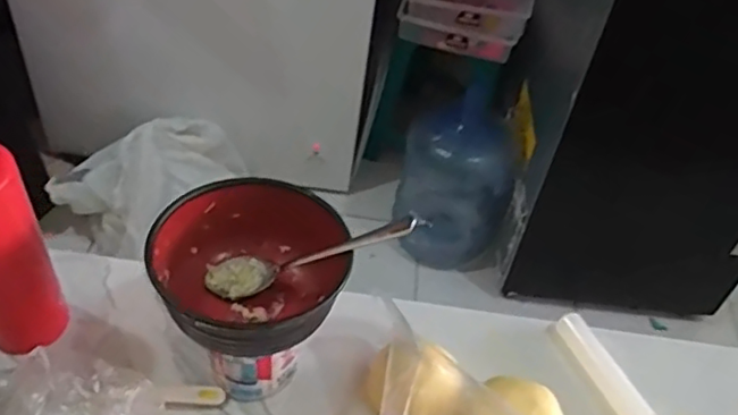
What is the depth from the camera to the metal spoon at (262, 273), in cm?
51.5
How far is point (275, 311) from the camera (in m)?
0.492
